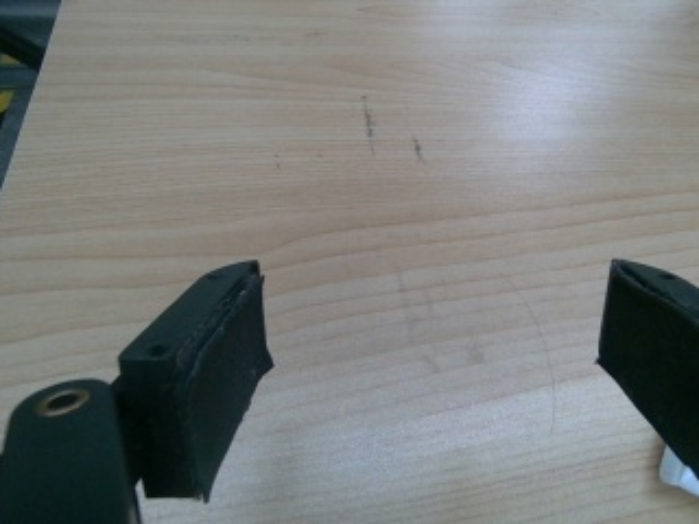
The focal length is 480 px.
- Which of these two is further from the camera: the spot at (143, 265), the spot at (413, 46)?
- The spot at (413, 46).
- How distant is the spot at (271, 138) from the spot at (77, 263)? A rough figure will do.
- 93 millimetres.
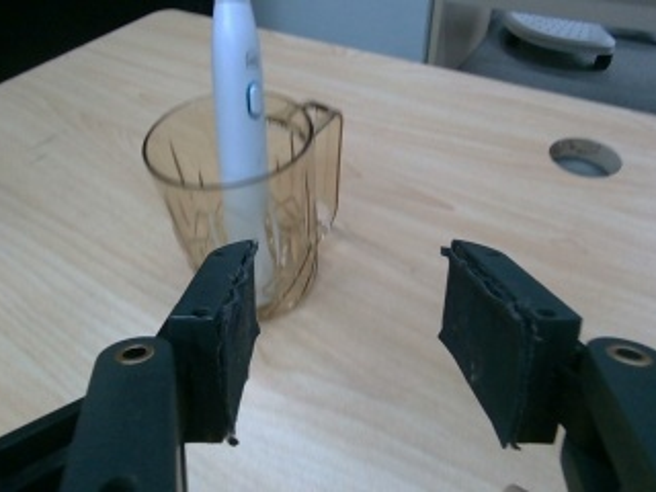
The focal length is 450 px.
- Which of these two is further from the camera: the spot at (595, 72), the spot at (493, 263)?
- The spot at (595, 72).
- How distant is the spot at (33, 234) from the spot at (415, 70)? A rough figure will do.
- 363 millimetres.
